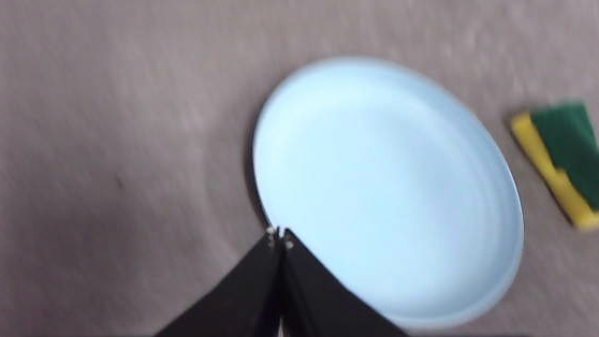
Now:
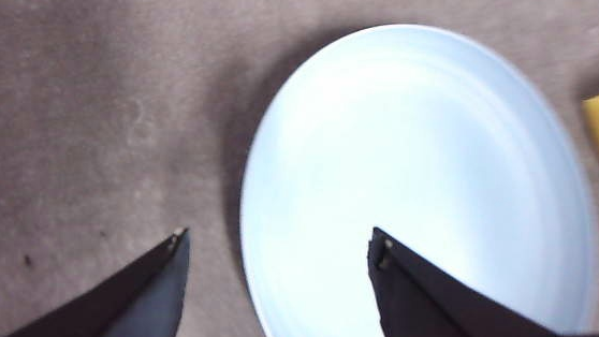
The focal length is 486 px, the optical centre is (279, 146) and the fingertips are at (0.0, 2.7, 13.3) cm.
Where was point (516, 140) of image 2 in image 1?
[455, 140]
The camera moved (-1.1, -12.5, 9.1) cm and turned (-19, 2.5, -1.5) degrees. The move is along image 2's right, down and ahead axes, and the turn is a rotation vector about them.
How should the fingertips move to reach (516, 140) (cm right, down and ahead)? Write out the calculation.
Match in image 1: (455, 140)
Lens distortion: small
Without the rotation = (455, 140) rotated by (19, -2.5, 1.5) degrees = (443, -22)
Parallax in y = -22 - 140 = -162 px
Pixels from centre = -22 - 146 = -168 px
Depth = (focal length · move down - pixels from centre · move ahead) / parallax = (486 · (-12.5) - (-168) · 9.1) / (-162) = (-6075 - (-1528.8)) / (-162) = -4546.2 / (-162) = 28.1 cm
Right of the camera = (x - centre x) · depth / focal length = (516 - 279) · 28.1 / 486 = 13.7 cm
Down from the camera = (y - centre y) · depth / focal length = (140 - 146) · 28.1 / 486 = -0.3 cm
From the fingertips = (right, down, depth) - fingertips = (13.7, -0.3, 28.1) - (0.0, 2.7, 13.3) = (13.7, -3.0, 14.8) cm
Is that point where the fingertips would close? no
